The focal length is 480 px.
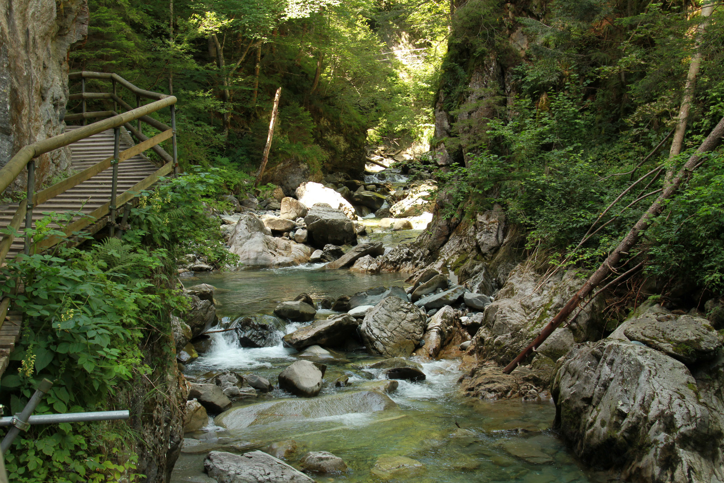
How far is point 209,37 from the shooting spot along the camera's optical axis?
24062mm

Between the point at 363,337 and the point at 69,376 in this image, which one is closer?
the point at 69,376

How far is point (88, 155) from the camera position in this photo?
643cm

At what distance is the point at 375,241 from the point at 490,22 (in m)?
8.54

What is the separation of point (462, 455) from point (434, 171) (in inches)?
329

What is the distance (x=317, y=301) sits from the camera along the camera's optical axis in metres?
11.4

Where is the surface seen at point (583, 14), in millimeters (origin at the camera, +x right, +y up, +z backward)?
(4536, 4646, -9727)

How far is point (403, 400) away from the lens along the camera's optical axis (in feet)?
21.4

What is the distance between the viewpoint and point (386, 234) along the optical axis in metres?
19.5

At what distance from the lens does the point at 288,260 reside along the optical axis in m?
16.7

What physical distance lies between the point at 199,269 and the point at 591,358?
12.3 metres

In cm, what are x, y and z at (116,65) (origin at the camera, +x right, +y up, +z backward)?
(-870, 622, -1686)

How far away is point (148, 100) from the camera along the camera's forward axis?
20.0m

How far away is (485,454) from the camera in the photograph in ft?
16.3

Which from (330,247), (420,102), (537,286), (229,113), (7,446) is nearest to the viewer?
(7,446)

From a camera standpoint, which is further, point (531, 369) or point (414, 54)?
point (414, 54)

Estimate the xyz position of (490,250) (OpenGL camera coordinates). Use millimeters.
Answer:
(3175, -227, -11797)

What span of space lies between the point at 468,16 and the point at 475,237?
6341 millimetres

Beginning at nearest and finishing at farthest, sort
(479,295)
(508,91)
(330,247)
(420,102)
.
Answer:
(479,295) → (508,91) → (330,247) → (420,102)

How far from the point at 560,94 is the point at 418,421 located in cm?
778

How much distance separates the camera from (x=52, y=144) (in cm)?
299

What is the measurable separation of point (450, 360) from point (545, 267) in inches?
95.9
